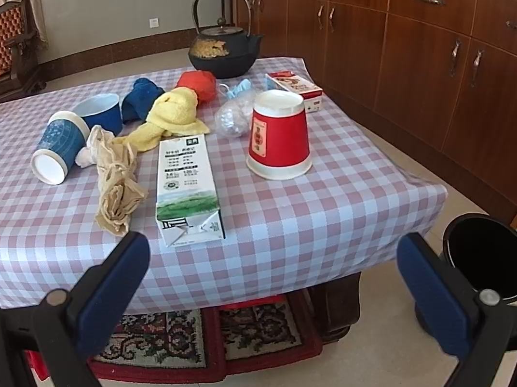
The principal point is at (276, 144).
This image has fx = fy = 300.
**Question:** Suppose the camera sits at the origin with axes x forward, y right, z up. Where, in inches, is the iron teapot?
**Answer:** [21.1, -3.5, 7.6]

